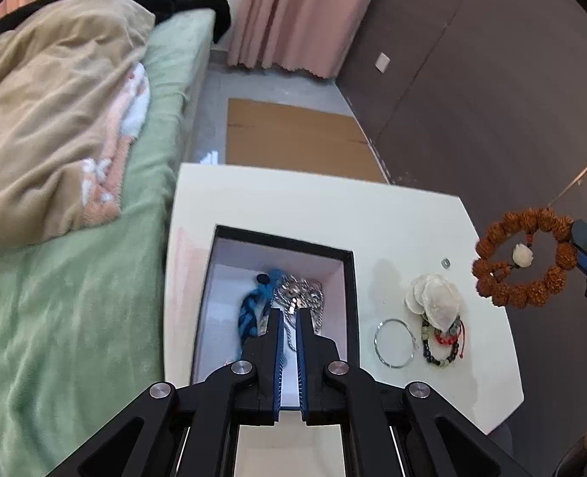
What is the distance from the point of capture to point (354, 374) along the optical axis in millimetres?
76

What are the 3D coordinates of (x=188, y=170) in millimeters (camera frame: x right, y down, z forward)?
(-114, -75, 266)

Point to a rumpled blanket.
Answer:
(42,130)

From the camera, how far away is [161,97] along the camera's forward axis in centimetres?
34.3

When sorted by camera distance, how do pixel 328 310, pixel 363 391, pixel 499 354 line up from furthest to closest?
pixel 499 354, pixel 328 310, pixel 363 391

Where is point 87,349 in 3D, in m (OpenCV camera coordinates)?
(-0.166, 0.088, 0.149)

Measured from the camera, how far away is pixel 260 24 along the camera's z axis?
3.400 feet

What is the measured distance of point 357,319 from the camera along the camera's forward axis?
0.573 feet

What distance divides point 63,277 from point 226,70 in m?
1.523

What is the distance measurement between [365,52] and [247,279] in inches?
59.71

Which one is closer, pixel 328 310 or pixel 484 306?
pixel 328 310

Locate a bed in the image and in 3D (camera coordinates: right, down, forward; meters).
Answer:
(72, 293), at (-0.194, 0.046, 0.166)

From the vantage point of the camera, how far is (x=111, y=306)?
0.579 feet

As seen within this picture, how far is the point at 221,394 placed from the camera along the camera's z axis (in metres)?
0.064

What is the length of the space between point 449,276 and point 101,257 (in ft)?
1.289

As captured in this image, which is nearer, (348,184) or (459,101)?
(348,184)

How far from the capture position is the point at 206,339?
18.6 cm

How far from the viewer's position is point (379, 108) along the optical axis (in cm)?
112.8

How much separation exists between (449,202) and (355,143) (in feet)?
2.956
